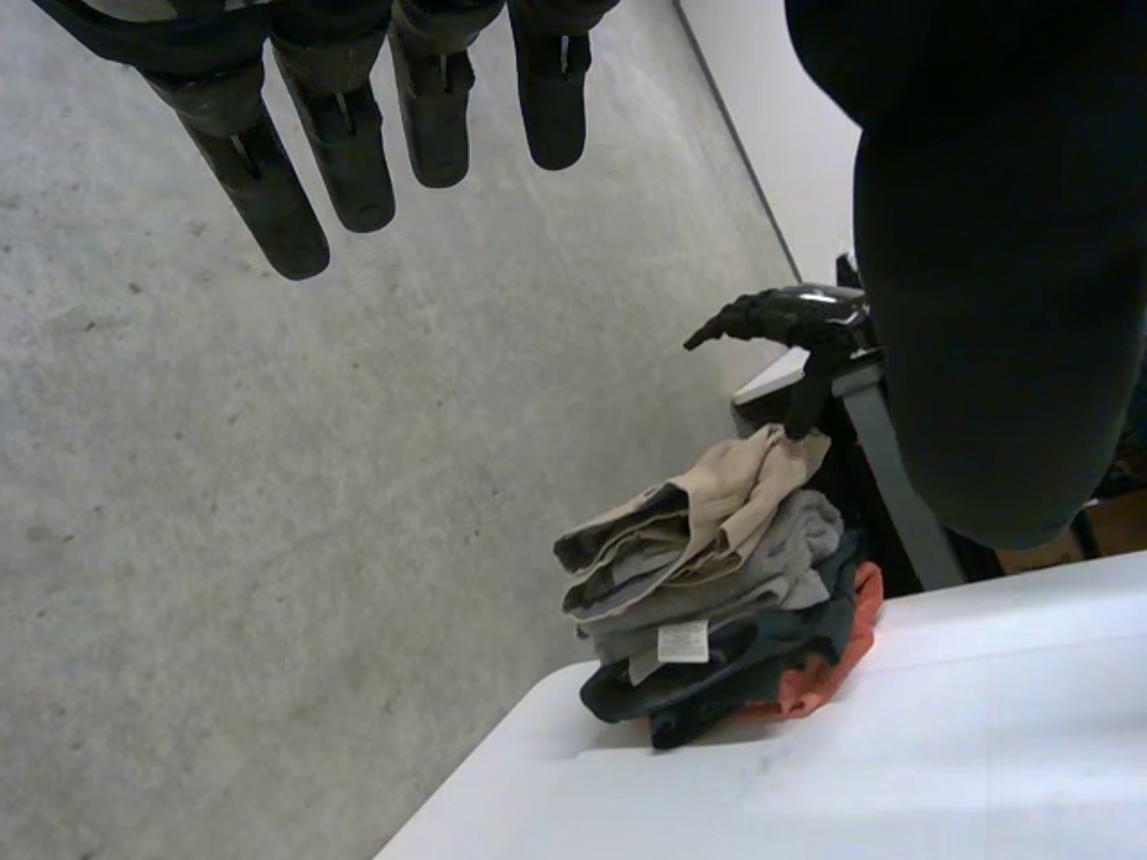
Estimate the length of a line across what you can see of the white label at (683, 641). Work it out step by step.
Actual size ≈ 4.2 cm
Edge pixels: (658, 641), (707, 641)
Size in pixels = 707 - 658 = 49 px
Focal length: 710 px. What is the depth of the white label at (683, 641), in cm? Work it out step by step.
Distance = focal length × actual size / size in pixels = 710 × 4.2 / 49 = 60.9 cm
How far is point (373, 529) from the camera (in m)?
0.80
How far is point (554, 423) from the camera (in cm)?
114.3
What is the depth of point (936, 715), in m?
0.50
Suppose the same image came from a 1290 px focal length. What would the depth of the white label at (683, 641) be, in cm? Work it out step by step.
Distance = focal length × actual size / size in pixels = 1290 × 4.2 / 49 = 110.6 cm
